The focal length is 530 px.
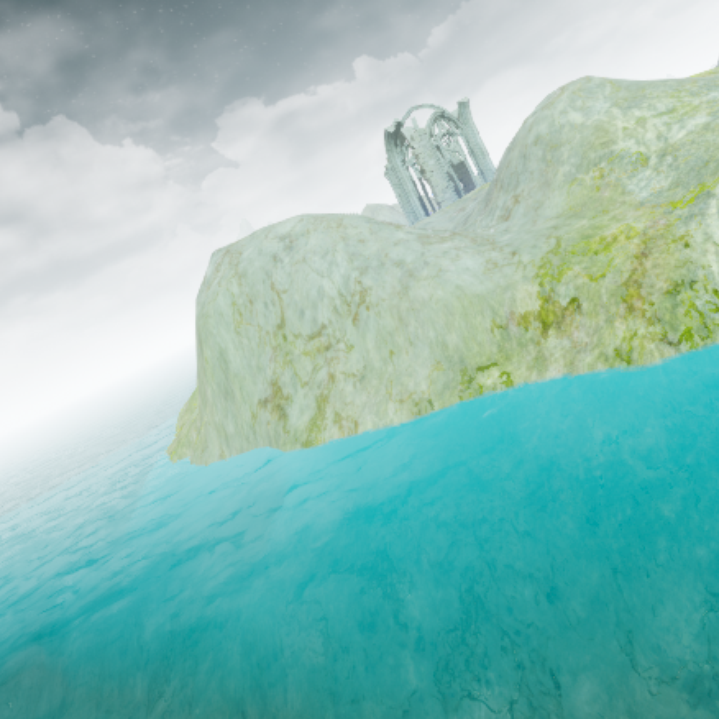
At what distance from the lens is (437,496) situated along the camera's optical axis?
48.2 ft

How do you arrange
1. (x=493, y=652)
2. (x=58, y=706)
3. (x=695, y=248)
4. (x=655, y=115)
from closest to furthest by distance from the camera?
(x=493, y=652) < (x=695, y=248) < (x=655, y=115) < (x=58, y=706)

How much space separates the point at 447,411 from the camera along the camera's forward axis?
16435mm

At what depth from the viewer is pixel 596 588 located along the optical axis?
39.5 ft

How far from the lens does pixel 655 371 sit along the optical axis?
505 inches

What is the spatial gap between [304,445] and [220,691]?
7.40 m

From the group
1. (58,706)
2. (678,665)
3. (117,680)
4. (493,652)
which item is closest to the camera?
(678,665)

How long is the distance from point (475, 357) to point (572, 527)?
5.74 meters

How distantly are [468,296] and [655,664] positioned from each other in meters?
10.1

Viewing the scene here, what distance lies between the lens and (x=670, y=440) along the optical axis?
40.3 ft

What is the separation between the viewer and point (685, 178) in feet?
49.8

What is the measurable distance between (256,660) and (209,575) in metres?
4.29

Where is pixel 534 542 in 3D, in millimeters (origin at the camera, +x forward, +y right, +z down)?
(12984, 4010, 4134)

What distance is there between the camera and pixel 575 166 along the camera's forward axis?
740 inches

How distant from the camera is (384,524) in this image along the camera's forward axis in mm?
15093

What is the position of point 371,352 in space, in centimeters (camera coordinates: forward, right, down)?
(1904, 40, -37)

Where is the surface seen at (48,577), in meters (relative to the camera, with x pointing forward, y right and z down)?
(27.62, -15.93, 10.90)

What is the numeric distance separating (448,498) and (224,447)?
11846 millimetres

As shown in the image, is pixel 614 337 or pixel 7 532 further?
pixel 7 532

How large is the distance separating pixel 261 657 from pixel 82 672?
32.1ft

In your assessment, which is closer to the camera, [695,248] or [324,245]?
[695,248]

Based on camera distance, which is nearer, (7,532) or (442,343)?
(442,343)

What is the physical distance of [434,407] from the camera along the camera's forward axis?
16765 mm
